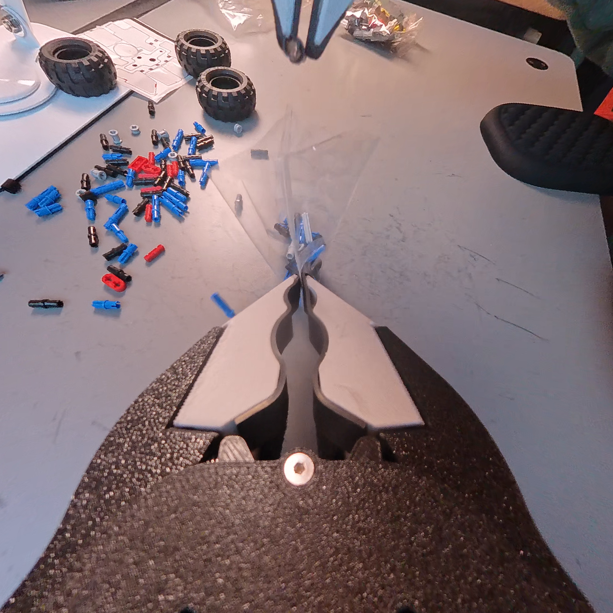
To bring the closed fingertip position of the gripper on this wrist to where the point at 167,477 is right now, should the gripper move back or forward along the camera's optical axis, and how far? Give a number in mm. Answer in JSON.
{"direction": "back", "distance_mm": 99}

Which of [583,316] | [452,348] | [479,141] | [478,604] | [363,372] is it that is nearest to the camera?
[478,604]

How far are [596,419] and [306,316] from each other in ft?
0.678

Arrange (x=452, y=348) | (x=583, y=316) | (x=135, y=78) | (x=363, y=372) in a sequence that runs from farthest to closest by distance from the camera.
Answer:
1. (x=135, y=78)
2. (x=583, y=316)
3. (x=452, y=348)
4. (x=363, y=372)

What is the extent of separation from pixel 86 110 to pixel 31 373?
240 millimetres

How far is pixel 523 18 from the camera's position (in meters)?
0.447

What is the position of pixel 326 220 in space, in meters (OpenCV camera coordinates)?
(0.017, -0.074, 0.220)

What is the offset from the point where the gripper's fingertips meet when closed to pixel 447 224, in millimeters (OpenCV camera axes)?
(129, -60, 82)

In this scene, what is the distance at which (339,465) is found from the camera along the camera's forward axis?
54 millimetres

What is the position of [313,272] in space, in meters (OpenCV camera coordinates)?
(0.005, -0.025, 0.190)

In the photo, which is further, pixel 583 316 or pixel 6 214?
pixel 583 316

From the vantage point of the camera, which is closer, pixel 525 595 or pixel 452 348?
pixel 525 595

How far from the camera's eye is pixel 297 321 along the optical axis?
0.178 m

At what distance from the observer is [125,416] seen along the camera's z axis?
127 mm

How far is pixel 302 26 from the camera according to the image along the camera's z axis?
1.132 feet

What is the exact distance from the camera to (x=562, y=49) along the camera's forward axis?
49.3 centimetres

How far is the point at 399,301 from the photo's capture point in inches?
7.67

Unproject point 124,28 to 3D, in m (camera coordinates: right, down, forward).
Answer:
(-0.208, -0.318, 0.294)

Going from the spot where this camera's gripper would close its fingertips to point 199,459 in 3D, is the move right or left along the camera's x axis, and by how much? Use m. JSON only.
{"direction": "left", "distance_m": 0.024}

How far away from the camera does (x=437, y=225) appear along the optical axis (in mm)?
233

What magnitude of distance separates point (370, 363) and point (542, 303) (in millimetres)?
215

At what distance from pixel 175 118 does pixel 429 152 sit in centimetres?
26.3

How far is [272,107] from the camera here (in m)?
0.279

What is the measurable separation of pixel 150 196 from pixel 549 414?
329 mm

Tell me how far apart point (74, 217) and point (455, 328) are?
0.295m

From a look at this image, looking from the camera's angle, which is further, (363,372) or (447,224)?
(447,224)

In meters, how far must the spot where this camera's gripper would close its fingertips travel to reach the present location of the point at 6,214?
0.225
